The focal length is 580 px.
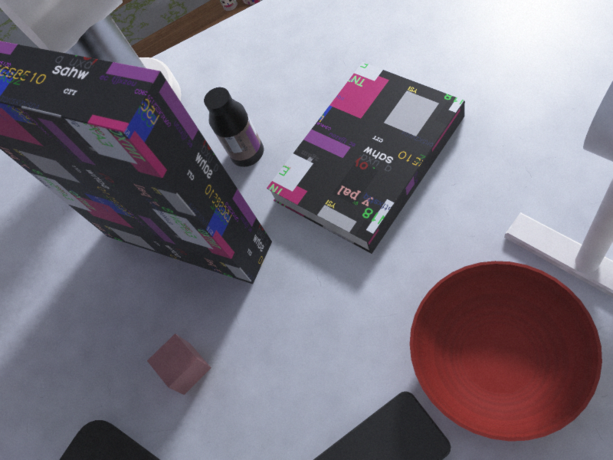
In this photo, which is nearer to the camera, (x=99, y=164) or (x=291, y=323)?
(x=99, y=164)

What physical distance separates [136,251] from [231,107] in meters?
0.213

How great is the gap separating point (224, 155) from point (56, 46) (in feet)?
0.744

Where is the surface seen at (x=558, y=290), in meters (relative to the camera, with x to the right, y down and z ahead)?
(0.230, 0.056, 0.527)

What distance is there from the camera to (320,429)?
0.562m

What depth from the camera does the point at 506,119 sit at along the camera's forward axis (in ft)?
2.195

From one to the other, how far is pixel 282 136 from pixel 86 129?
13.51 inches

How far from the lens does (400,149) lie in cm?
64.7

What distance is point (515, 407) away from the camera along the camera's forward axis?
524 mm

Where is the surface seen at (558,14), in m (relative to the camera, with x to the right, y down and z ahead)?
(0.313, -0.268, 0.718)

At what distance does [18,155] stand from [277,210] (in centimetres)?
28.0

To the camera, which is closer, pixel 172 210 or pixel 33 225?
pixel 172 210

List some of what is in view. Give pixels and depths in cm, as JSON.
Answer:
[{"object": "bowl", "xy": [506, 350], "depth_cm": 55.2}, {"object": "box", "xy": [126, 158], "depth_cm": 43.8}, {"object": "cube", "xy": [178, 364], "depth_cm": 58.3}, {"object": "book", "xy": [367, 154], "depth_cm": 65.5}]

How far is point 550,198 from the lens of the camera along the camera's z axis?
24.17 inches

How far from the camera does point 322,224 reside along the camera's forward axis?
65.7 centimetres

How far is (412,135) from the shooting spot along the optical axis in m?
0.652

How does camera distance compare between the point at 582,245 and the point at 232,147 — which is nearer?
the point at 582,245

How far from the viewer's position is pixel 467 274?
0.553 metres
